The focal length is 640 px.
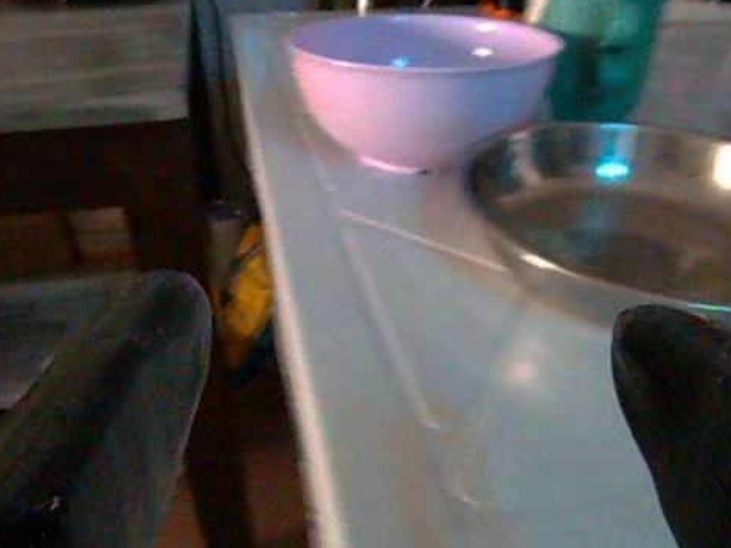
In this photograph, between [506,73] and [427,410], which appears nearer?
[427,410]

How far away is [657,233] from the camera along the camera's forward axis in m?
0.27

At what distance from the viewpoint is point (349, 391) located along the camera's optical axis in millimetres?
190

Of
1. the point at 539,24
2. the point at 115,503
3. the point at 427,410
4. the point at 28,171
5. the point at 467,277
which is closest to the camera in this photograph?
the point at 115,503

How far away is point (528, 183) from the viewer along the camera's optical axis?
0.29 meters

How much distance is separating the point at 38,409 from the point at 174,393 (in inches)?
0.86

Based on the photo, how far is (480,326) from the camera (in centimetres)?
21.9

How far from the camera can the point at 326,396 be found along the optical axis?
0.621 ft

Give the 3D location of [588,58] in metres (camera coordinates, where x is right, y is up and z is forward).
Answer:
(0.122, 0.118, 0.344)

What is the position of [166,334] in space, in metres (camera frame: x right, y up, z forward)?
(-0.026, -0.008, 0.081)

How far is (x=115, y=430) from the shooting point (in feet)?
0.22

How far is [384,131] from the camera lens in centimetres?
29.5

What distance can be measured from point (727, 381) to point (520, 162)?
231 millimetres

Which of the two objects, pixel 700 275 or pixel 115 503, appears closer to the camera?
pixel 115 503

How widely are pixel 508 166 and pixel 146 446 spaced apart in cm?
24.2

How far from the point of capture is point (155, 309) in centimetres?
8.4

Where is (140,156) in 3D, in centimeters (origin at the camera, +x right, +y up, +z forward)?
(-16.9, 8.8, 47.2)

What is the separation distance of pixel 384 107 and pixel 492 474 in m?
0.18

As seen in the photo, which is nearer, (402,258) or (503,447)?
(503,447)

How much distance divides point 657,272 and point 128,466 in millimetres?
231

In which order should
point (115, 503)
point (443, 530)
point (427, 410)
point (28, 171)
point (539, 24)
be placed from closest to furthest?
point (115, 503)
point (443, 530)
point (427, 410)
point (539, 24)
point (28, 171)

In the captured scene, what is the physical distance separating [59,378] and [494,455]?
127mm

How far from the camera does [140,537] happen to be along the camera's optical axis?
7.4cm
